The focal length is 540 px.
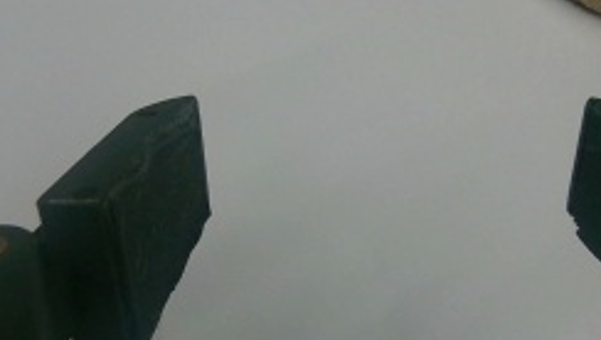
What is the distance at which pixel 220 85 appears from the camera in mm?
223

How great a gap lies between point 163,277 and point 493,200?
0.145 meters

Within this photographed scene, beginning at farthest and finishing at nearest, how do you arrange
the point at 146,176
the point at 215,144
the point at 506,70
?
the point at 506,70 → the point at 215,144 → the point at 146,176

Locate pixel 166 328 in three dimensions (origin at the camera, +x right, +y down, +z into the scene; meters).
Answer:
(-0.040, 0.047, 0.166)

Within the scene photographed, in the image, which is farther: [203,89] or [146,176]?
[203,89]

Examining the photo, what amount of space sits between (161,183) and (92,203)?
0.054 feet

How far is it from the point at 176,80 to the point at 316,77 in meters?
0.058

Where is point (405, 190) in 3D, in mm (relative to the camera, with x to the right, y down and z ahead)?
(40, 8, 199)

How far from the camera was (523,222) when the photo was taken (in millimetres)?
194

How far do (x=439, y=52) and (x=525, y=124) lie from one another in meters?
0.052

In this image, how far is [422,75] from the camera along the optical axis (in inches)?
9.20

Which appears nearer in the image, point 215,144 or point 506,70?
point 215,144

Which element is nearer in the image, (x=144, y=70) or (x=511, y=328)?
(x=511, y=328)

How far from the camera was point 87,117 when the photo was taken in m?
0.208

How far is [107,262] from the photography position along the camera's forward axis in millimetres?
76

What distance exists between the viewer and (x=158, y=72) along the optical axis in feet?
0.734

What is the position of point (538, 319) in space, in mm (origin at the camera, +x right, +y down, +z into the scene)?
(80, 50, 173)

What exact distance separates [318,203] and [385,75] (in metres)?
0.073

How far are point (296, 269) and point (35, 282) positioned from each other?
0.378 ft

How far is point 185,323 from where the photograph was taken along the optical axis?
0.546 ft

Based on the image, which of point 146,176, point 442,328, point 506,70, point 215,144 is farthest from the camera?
point 506,70

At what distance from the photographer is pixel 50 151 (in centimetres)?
19.8

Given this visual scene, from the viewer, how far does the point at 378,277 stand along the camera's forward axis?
0.179 m
